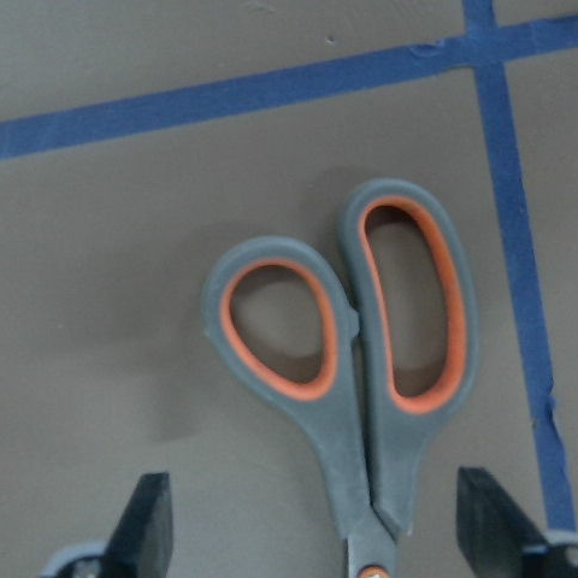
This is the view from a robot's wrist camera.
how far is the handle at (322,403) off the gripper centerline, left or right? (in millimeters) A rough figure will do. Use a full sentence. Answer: Compared with the fingertips, the handle at (322,403) sits off to the side by 3 mm right.
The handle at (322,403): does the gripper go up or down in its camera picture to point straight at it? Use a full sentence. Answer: As shown by the wrist cam, the gripper reaches the handle at (322,403) in aim by moving up.
